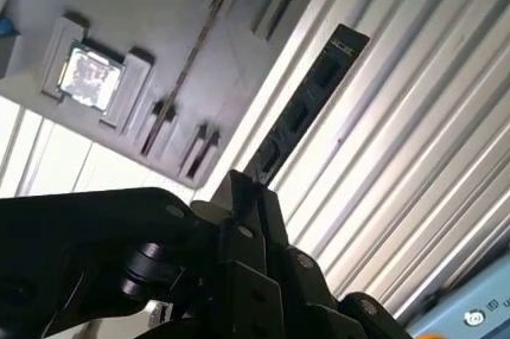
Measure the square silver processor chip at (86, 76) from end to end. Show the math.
True span ≈ 3.5 cm
Opposite edges: (65, 67), (115, 89)
Span in the image = √((115 - 65)² + (89 - 67)²) = 55 px
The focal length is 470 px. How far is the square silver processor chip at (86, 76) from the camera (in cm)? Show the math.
Depth = focal length · true span / span in the image = 470 · 3.5 / 55 = 29.9 cm
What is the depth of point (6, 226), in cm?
8.2
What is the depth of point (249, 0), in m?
0.298
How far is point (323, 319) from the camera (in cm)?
9.4
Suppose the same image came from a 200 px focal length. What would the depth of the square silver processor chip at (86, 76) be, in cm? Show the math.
Depth = focal length · true span / span in the image = 200 · 3.5 / 55 = 12.7 cm
